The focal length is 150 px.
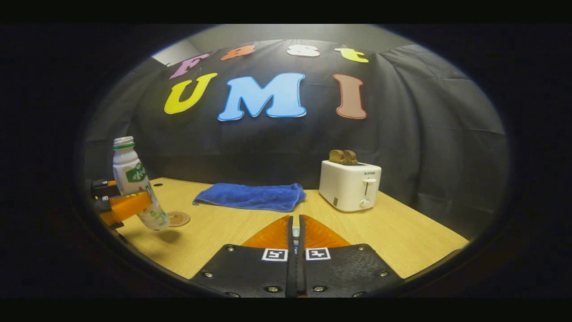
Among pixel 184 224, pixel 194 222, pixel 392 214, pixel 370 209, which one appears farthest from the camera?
pixel 370 209

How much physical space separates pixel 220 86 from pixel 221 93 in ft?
0.179

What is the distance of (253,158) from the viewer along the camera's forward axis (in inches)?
21.48

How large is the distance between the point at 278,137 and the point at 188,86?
63.5 centimetres

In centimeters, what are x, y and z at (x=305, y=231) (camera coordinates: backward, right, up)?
(-10.1, 1.5, -6.0)

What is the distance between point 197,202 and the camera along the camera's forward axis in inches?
14.89

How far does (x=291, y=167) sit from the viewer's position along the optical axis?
1.817 feet

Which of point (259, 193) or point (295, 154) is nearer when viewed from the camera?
point (259, 193)

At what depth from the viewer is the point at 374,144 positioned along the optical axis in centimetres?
54.2

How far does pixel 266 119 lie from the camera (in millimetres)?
520

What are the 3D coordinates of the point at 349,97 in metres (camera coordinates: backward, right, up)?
(-0.520, 0.276, 0.339)

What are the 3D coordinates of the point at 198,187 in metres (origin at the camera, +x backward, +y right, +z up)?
(-0.540, -0.396, -0.113)

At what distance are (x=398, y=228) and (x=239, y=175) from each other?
586mm

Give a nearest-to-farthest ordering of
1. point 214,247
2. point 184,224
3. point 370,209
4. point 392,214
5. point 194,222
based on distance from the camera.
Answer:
point 214,247, point 184,224, point 194,222, point 392,214, point 370,209

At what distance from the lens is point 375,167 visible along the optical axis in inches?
13.15

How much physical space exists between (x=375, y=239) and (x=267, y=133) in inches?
20.06

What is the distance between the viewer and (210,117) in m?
0.524

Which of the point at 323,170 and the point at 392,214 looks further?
the point at 323,170

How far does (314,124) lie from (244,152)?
0.999 feet

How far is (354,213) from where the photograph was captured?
339mm

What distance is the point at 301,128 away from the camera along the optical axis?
52.6 cm

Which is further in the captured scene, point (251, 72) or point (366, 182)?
point (251, 72)

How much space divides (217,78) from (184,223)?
727 millimetres
